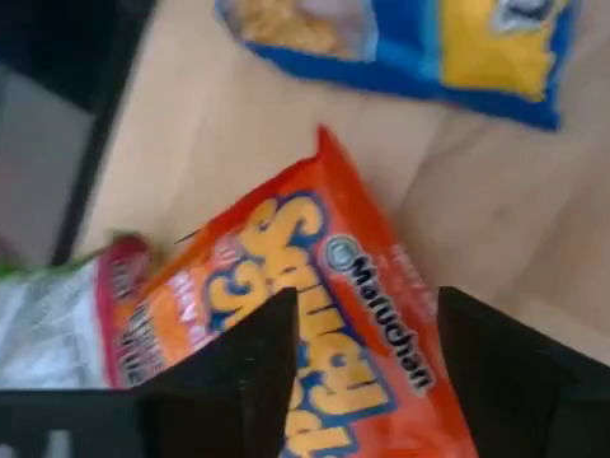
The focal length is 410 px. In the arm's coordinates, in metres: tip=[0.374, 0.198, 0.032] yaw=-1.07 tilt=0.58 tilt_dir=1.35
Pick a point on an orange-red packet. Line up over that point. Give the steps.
Orange-red packet: pixel (350, 344)
Where the gripper would land: (373, 300)
Offset right in the picture ≈ -0.007 m
Offset up in the picture ≈ -0.012 m
Picture right, in the arm's axes = (cos(yaw), sin(yaw)) = (cos(-1.07), sin(-1.07)) = (0.480, -0.877)
Picture up, in the arm's axes = (-sin(yaw), cos(yaw)) = (0.877, 0.480)
Move = offset right × picture right + offset up × picture up = -0.007 × (0.480, -0.877) + (-0.012) × (0.877, 0.480) = (-0.014, 0.000) m
Target = tip + move = (0.374, 0.198) + (-0.014, 0.000) = (0.360, 0.198) m
Distance to move = √((-0.014)² + 0.000²) = 0.014 m
Lined up before the move (within 0.02 m)? 0.014 < 0.02, so yes
